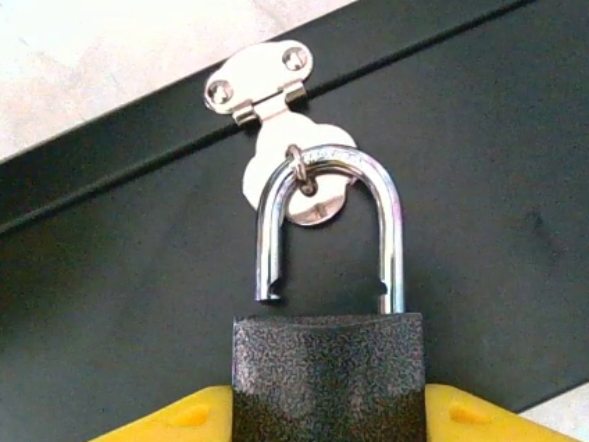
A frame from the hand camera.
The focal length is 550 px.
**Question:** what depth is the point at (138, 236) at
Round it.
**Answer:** 11cm.

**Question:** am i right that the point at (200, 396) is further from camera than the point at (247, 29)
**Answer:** No.

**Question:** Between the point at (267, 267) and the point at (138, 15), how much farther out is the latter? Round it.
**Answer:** 23cm.

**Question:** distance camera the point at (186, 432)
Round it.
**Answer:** 8cm.

